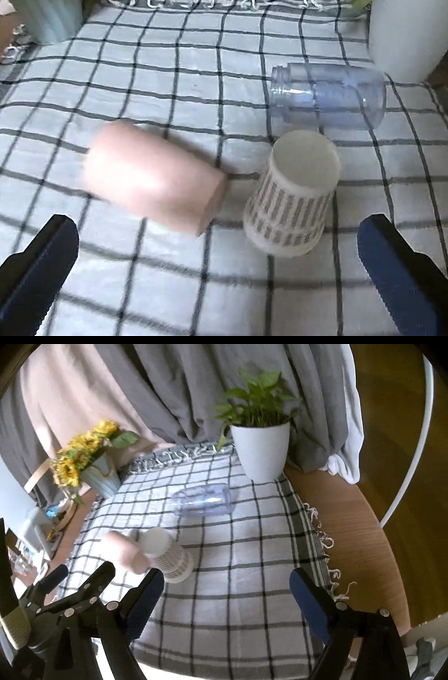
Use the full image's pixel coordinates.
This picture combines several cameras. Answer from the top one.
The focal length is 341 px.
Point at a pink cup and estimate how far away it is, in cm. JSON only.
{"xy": [153, 181], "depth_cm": 25.4}
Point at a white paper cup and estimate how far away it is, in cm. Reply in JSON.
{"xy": [293, 193], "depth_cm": 21.4}
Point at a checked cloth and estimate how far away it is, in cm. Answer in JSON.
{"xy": [166, 298], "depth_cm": 23.9}
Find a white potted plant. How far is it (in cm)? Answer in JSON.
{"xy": [415, 33], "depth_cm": 36.8}
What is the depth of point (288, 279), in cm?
25.0
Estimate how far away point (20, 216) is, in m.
0.284
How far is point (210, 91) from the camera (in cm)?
41.0
